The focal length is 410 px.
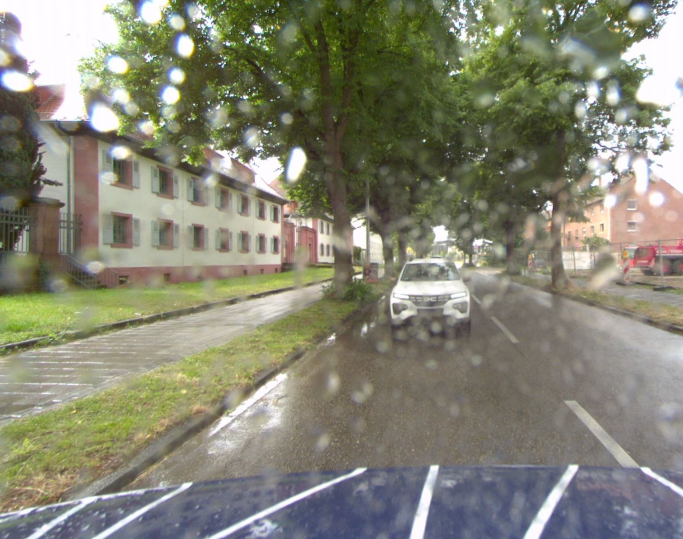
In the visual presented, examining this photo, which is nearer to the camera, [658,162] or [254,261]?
[658,162]

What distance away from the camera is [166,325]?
10579mm

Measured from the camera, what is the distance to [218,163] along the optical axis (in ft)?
106

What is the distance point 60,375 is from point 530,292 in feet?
52.5

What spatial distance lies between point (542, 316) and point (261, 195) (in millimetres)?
30772

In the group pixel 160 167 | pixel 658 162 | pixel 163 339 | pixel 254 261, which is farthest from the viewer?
pixel 254 261

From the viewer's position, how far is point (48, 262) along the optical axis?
1909 centimetres

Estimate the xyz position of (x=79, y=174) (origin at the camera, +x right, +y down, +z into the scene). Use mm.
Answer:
(-10838, -4170, 20886)

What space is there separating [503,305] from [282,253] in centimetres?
3187

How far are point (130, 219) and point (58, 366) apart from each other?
1774 centimetres

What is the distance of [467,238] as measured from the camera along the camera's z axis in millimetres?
65773

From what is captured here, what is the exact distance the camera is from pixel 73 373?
6.55 meters

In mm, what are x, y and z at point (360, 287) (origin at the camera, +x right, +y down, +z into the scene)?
(717, 565, 12984)

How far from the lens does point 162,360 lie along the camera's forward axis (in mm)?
7163

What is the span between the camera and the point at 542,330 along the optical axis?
27.3ft

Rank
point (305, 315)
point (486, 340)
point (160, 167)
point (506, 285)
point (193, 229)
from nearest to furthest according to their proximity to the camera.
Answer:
point (486, 340) → point (305, 315) → point (506, 285) → point (160, 167) → point (193, 229)

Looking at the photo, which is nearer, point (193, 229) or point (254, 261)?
point (193, 229)

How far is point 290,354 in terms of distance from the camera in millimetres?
7025

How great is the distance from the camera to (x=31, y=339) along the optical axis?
845 centimetres

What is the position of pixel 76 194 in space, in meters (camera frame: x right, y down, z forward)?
(-10.98, -3.30, 20.92)

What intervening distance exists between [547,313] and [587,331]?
2714 mm

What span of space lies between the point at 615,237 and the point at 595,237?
253 centimetres

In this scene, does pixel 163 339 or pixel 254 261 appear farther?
pixel 254 261
